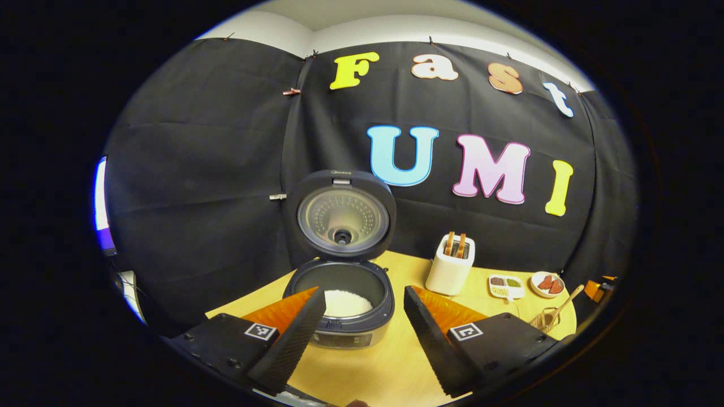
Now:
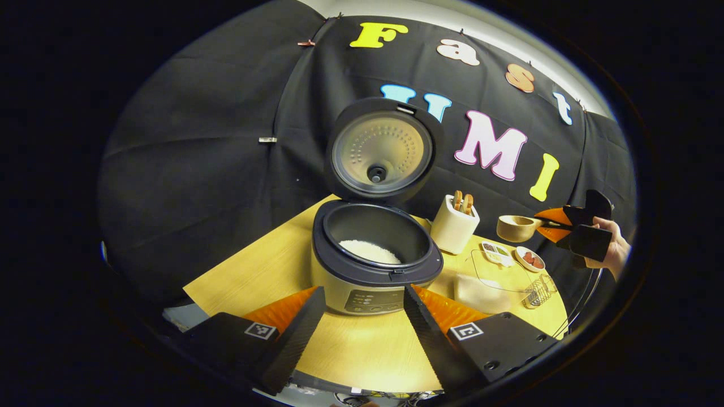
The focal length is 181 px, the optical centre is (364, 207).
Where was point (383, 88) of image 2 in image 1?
[369, 132]
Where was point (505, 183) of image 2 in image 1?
[515, 207]
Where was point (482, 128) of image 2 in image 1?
[477, 152]
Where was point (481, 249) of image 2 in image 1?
[487, 285]
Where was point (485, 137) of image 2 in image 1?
[482, 161]
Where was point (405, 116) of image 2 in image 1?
[345, 187]
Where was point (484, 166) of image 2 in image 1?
[487, 194]
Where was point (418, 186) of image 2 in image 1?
[387, 243]
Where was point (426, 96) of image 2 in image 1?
[412, 131]
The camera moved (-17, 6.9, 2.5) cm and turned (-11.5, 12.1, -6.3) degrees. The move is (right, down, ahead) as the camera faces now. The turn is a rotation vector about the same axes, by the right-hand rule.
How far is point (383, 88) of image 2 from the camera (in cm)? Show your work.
In image 1: (369, 132)
Lens distortion: too large to triangulate
Depth by eye ≈ 67.5 cm
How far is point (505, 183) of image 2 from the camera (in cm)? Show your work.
In image 1: (515, 207)
Lens distortion: too large to triangulate
Depth by eye ≈ 68.0 cm
